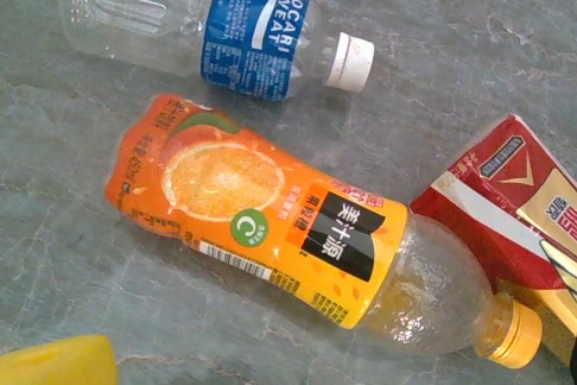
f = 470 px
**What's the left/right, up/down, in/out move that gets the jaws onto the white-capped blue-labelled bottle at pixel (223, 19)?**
The end effector reaches the white-capped blue-labelled bottle at pixel (223, 19) with its fingertips after moving 5.9 cm to the left, 4.1 cm up and 17.1 cm forward.

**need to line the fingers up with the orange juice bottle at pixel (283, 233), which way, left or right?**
To grasp the orange juice bottle at pixel (283, 233), the jaws have to slide left.

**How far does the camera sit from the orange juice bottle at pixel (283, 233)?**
The orange juice bottle at pixel (283, 233) is at a depth of 19.4 cm.

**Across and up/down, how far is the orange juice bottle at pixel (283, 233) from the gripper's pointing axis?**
To center the orange juice bottle at pixel (283, 233) on the tool axis, the gripper moves 2.5 cm to the left and 3.5 cm down.

